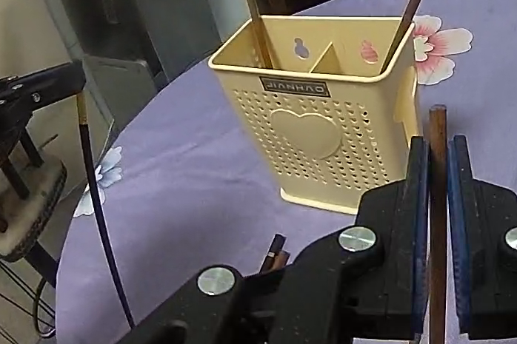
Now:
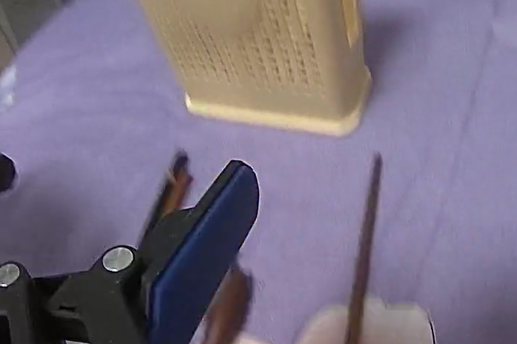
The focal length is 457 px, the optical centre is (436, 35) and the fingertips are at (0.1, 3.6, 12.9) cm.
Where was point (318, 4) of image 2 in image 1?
[387, 139]
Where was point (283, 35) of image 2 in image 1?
[360, 158]
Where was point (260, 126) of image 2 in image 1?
[342, 214]
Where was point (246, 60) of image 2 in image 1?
[332, 173]
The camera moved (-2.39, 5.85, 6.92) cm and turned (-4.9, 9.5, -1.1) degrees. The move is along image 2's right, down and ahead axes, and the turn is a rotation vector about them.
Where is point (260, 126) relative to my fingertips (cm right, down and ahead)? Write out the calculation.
Same point in image 1: (342, 214)
Lens distortion: too large to triangulate
Depth ≈ 28.4 cm
Right of the camera ≈ -11.7 cm
Down from the camera ≈ 6.1 cm
From the fingertips = (right, down, depth) − fingertips = (-11.7, 6.1, 28.4) − (0.1, 3.6, 12.9) = (-11.8, 2.5, 15.5) cm
If I closed now, would that point be between the fingertips? no
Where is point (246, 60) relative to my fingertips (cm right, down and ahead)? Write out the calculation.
Same point in image 1: (332, 173)
Lens distortion: too large to triangulate
Depth ≈ 25.2 cm
Right of the camera ≈ -11.2 cm
Down from the camera ≈ 1.5 cm
From the fingertips = (right, down, depth) − fingertips = (-11.2, 1.5, 25.2) − (0.1, 3.6, 12.9) = (-11.3, -2.1, 12.3) cm
If I closed now, would that point be between the fingertips? no
